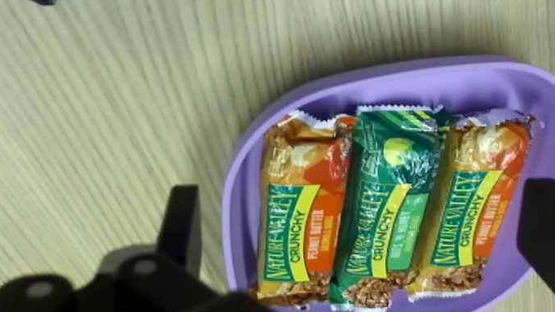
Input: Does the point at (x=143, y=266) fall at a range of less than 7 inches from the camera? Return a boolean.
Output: true
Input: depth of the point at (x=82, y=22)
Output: 9.7 inches.
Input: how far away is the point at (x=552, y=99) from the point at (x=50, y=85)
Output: That's roughly 9.2 inches.
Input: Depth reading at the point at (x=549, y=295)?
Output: Close to 16.8 inches.
